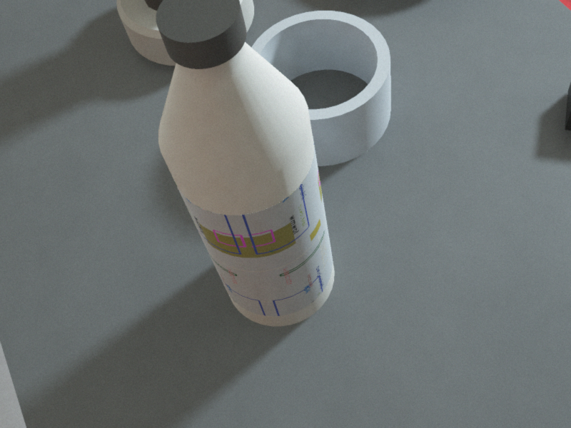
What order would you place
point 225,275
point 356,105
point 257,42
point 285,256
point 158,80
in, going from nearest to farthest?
point 285,256, point 225,275, point 356,105, point 257,42, point 158,80

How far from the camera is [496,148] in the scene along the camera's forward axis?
44.8 centimetres

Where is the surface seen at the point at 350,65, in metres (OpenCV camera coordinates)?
(0.045, -0.103, 0.490)

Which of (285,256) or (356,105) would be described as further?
(356,105)

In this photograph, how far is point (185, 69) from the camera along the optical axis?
256 millimetres

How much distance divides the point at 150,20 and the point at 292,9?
109mm

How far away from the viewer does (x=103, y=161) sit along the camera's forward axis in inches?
19.10

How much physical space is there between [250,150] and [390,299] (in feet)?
0.548

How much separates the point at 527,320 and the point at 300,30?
0.233 metres

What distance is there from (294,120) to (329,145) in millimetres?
158

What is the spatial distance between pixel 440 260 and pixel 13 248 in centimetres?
27.0

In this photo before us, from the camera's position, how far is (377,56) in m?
0.438

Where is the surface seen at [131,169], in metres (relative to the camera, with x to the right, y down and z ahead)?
(-0.104, -0.030, 0.478)

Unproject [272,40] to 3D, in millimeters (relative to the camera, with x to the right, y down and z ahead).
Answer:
(-9, -113, 460)

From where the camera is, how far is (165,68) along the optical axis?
52.4 cm

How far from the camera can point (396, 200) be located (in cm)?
43.8

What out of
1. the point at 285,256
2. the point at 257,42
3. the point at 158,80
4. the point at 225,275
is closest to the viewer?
the point at 285,256

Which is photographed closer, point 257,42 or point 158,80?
point 257,42

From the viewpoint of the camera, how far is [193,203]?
1.003 feet

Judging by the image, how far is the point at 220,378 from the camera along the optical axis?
1.291 feet

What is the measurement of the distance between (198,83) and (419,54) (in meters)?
0.278

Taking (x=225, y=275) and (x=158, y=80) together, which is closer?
(x=225, y=275)

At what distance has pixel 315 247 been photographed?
0.354 m
